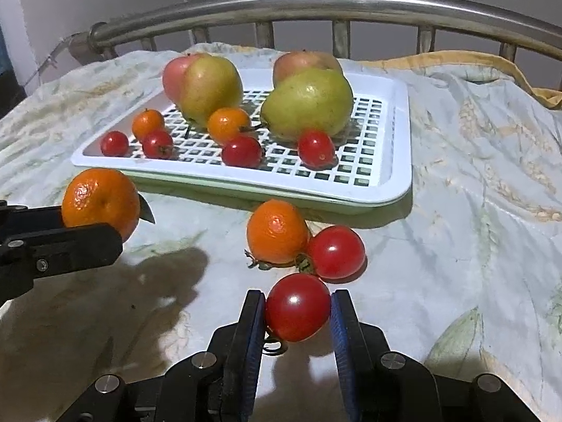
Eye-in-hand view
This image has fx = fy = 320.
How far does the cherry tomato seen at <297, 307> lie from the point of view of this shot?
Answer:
About 11.3 centimeters
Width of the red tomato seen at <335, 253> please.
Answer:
About 3.1 centimeters
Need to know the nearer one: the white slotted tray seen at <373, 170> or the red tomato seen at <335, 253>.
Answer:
The red tomato
